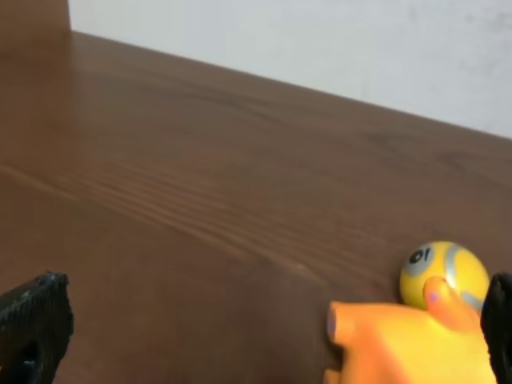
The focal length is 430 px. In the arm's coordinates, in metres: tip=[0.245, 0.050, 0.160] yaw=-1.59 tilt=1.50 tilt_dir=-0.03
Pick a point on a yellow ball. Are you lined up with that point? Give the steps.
Yellow ball: pixel (442, 259)
Where the gripper would land, going straight down: below the picture
Error right in the picture ≈ 0.129 m
Error up in the picture ≈ 0.141 m
Picture right, in the arm's axes = (cos(yaw), sin(yaw)) = (cos(-1.59), sin(-1.59)) = (-0.019, -1.000)
Picture up, in the arm's axes = (-sin(yaw), cos(yaw)) = (1.000, -0.019)
Move = error right * picture right + error up * picture up = 0.129 * (-0.019, -1.000) + 0.141 * (1.000, -0.019) = (0.139, -0.132) m
Target = tip + move = (0.245, 0.050) + (0.139, -0.132) = (0.384, -0.082) m
Distance to move = sqrt(0.139^2 + (-0.132)^2) = 0.192 m
Lined up (within 0.02 m)? 0.192 >= 0.02, so no
